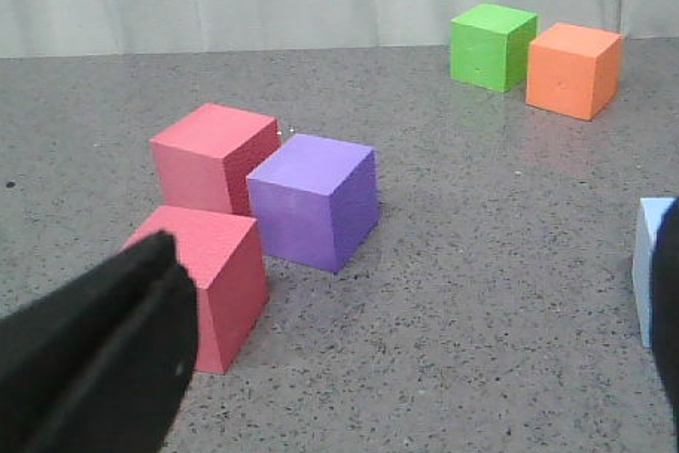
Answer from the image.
1. Is the smoother block at (574, 60) more than 40mm wide?
(A) Yes
(B) No
A
2. To reach the purple cube at (314, 206), does the smoother block at (574, 60) need to go left or right, judging by the image?
(A) left
(B) right
A
3. Please say whether the purple cube at (314, 206) is narrow enough for gripper fingers that open to 60mm.
(A) No
(B) Yes
A
4. Which horizontal direction in the frame leads the rough block at (216, 243) to the smoother block at (574, 60)?
(A) right
(B) left
A
5. With the smoother block at (574, 60) as the destination, does the rough block at (216, 243) travel closer to the camera or farther from the camera?
(A) farther
(B) closer
A
6. The rough block at (216, 243) won't move. To reach it, does the smoother block at (574, 60) go up or down in the image?
(A) down
(B) up
A
7. Judging by the image, which way, down or up, should the smoother block at (574, 60) go to reach the purple cube at (314, 206)?
(A) up
(B) down
B
